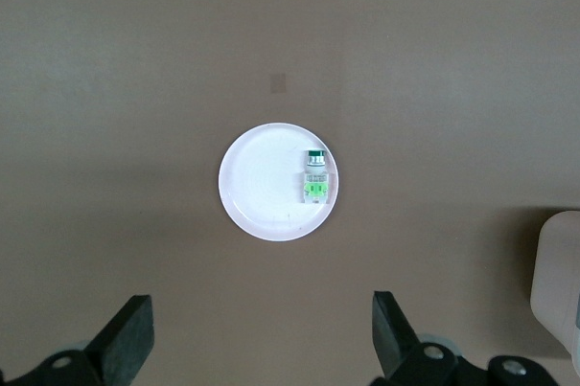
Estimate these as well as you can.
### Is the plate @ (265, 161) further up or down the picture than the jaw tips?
The plate @ (265, 161) is further up in the picture.

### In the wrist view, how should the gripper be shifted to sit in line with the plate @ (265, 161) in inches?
1.1 in left and 0.9 in up to line up with the plate.

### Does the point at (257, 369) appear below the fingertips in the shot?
Yes.

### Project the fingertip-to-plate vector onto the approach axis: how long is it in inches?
Approx. 16.6 in.

